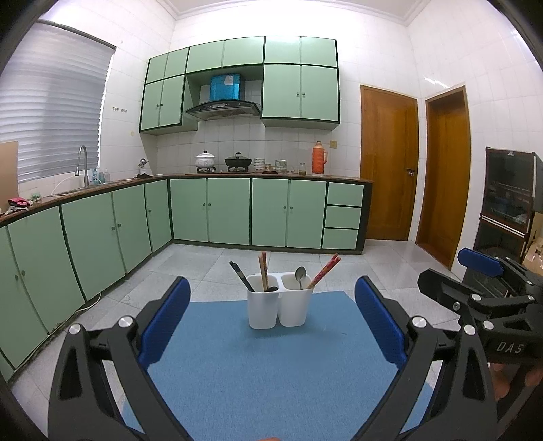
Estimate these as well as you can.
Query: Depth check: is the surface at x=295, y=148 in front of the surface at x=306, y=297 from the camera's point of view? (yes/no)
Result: No.
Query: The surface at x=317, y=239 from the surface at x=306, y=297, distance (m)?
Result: 1.70
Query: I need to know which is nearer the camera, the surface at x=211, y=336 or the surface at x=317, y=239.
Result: surface at x=211, y=336
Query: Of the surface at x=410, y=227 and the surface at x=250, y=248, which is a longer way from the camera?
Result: surface at x=410, y=227
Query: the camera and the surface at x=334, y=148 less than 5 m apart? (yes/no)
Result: Yes.
